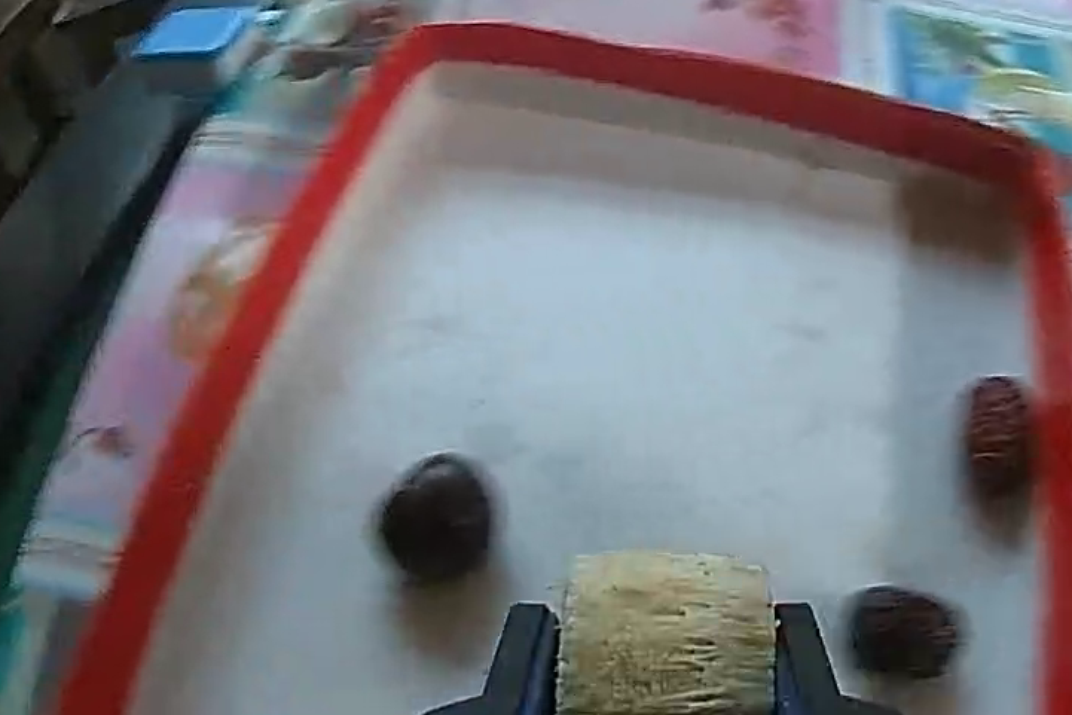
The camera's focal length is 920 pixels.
Query: If the dark glossy fruit near x=996, y=430 slid into the dark round fruit near x=434, y=518, which way would the dark round fruit near x=434, y=518 get knocked from the camera's view, left or right?
Result: left
Query: Using only one horizontal arrow key, which one, right or left, walks a crosshair from the dark round fruit near x=434, y=518 onto the pale cane chunk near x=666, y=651?
Result: right
Query: If a lamp at the camera lit two equally pale objects, which would get less light, the dark glossy fruit near x=996, y=430 or the pale cane chunk?
Result: the dark glossy fruit
Query: Is the claim 'the pale cane chunk is nearer the camera than the dark round fruit near x=434, y=518' true?
Result: yes
Query: If the dark glossy fruit near x=996, y=430 tows the pale cane chunk behind it, which way is the pair heading in the image, right or left?
Result: right
